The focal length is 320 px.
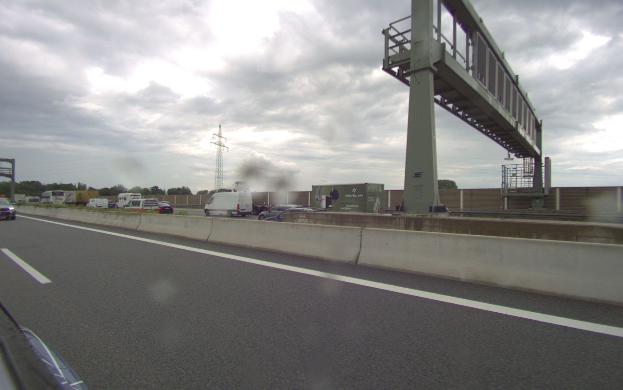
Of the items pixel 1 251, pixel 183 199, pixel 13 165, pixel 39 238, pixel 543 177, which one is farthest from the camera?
pixel 183 199

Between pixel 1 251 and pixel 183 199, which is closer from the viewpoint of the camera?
pixel 1 251

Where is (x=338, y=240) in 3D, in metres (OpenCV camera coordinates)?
(0.74, 1.06, 7.61)

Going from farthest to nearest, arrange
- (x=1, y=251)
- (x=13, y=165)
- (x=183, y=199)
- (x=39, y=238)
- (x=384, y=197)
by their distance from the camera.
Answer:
(x=183, y=199) → (x=13, y=165) → (x=384, y=197) → (x=39, y=238) → (x=1, y=251)

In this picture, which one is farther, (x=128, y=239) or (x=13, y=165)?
(x=13, y=165)

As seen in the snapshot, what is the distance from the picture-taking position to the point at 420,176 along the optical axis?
8.47 m

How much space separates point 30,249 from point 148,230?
4587 millimetres

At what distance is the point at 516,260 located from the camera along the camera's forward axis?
5.25 m

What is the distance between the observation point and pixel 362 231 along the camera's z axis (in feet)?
23.7

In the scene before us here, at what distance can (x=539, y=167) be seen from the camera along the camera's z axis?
27.5m

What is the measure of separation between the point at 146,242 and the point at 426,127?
9636mm

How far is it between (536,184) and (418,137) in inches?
995

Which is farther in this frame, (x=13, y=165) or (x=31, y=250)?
(x=13, y=165)

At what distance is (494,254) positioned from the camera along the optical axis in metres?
5.47

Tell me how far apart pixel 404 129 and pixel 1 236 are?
53.4 feet

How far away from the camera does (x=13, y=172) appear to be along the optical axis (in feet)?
182

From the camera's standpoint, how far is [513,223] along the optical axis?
21.7 ft

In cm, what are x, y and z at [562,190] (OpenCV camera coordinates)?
(2238, -29, 2838)

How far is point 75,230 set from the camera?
15946 millimetres

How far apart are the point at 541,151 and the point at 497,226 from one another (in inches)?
1010

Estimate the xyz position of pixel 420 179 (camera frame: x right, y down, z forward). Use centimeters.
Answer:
(298, -36, 848)

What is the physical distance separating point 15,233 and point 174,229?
812cm

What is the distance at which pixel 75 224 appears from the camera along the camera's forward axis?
64.1 feet
